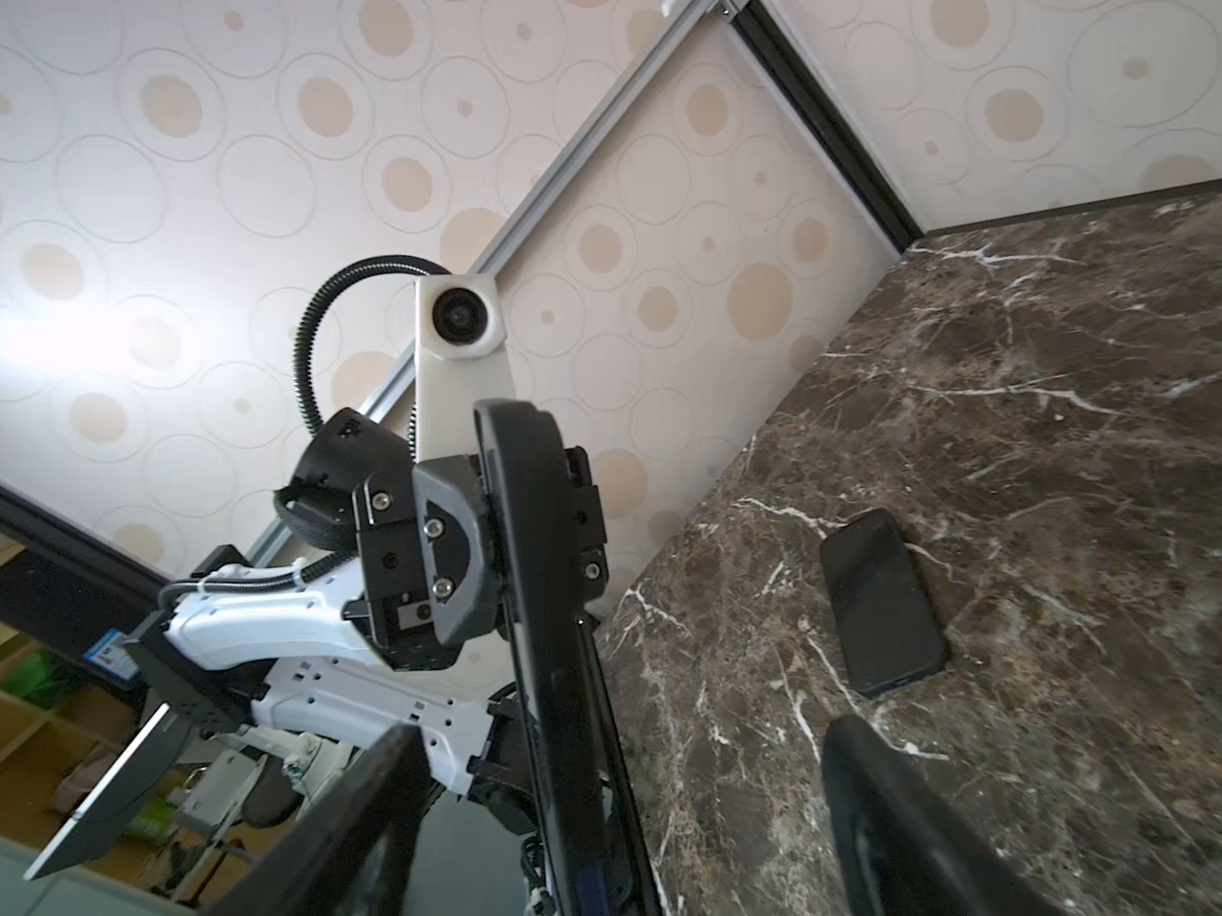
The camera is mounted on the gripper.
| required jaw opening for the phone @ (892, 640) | 71 millimeters. |
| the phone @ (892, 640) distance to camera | 392 millimeters. |
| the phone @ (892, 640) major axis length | 145 millimeters. |
